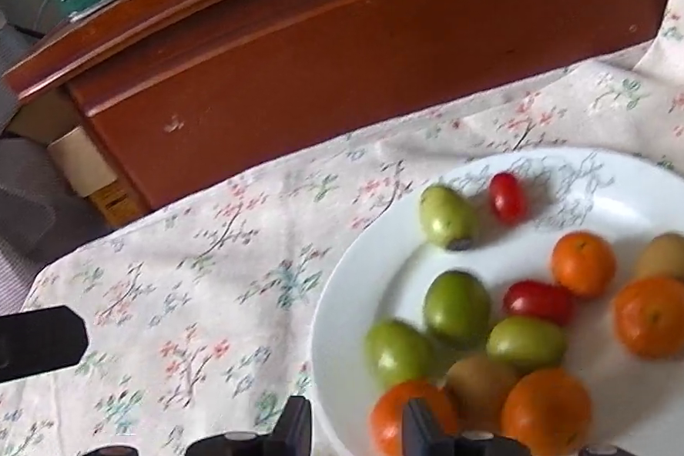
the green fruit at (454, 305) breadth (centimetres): 3
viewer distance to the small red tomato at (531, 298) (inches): 9
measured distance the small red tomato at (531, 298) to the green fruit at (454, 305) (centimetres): 3
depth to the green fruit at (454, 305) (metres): 0.23
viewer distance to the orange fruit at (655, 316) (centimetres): 19
